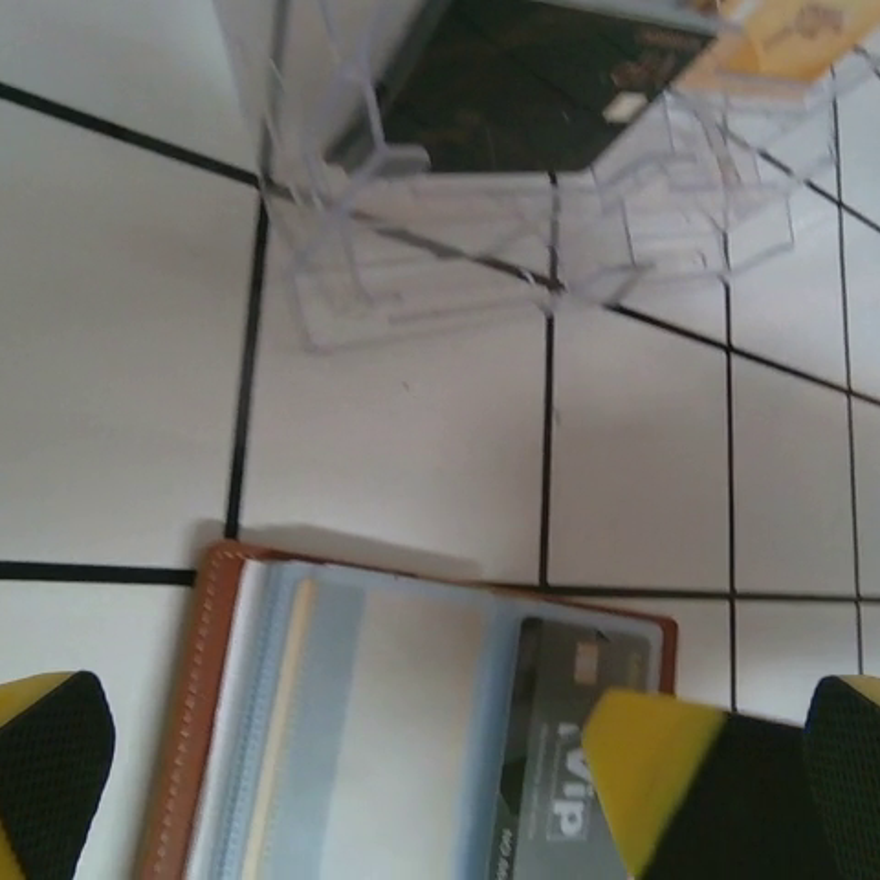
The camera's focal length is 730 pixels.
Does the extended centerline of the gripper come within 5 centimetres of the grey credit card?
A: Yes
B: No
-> B
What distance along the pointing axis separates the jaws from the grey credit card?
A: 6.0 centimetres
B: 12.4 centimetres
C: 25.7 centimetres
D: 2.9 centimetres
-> A
